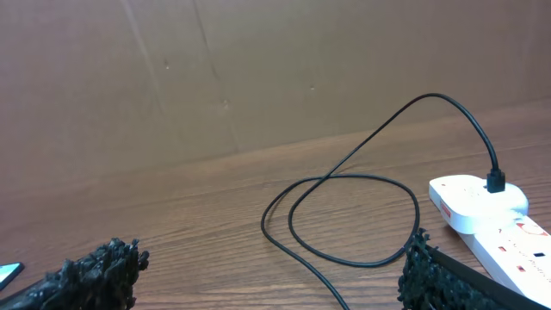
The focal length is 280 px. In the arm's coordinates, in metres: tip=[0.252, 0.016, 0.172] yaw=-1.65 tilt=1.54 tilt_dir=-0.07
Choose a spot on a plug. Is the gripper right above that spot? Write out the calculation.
Plug: at (496, 176)
Spot straight below the gripper: below the image
Error right in the image ≈ 0.196 m
Error up in the image ≈ 0.163 m
Image right, in the arm's axes = (cos(yaw), sin(yaw)) = (cos(-1.65), sin(-1.65)) = (-0.079, -0.997)
Image up, in the arm's axes = (-sin(yaw), cos(yaw)) = (0.997, -0.079)
Move = error right × image right + error up × image up = 0.196 × (-0.079, -0.997) + 0.163 × (0.997, -0.079) = (0.147, -0.208) m
Goal = tip + move = (0.252, 0.016) + (0.147, -0.208) = (0.399, -0.192) m
Length of the move = √(0.147² + (-0.208)²) = 0.255 m
Lined up (within 0.02 m)? 0.255 ≥ 0.02, so no
